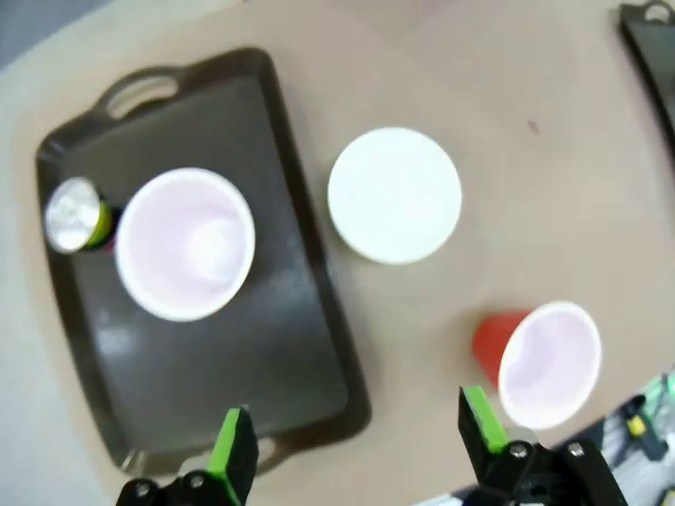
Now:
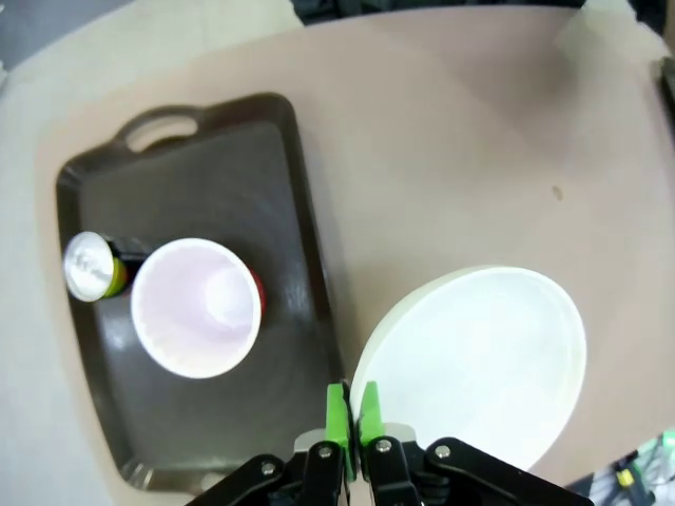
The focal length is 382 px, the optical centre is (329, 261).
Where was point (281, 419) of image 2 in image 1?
[280, 378]
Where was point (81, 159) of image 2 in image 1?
[63, 131]
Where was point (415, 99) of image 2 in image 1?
[388, 51]
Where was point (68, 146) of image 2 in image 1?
[48, 119]
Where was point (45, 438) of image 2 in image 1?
[33, 430]
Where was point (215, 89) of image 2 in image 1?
[194, 51]
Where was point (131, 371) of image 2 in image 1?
[118, 342]
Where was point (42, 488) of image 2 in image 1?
[34, 489]
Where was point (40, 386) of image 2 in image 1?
[25, 373]
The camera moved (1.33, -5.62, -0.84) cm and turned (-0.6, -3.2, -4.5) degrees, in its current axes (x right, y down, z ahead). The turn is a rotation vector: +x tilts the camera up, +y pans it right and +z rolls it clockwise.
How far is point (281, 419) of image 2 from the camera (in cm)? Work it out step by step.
Same point in image 1: (280, 378)
Lens distortion: too large to triangulate
Estimated depth ≈ 36.9 cm
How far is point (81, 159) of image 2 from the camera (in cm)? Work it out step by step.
Same point in image 1: (63, 131)
Lens distortion: too large to triangulate
Estimated depth ≈ 34.5 cm
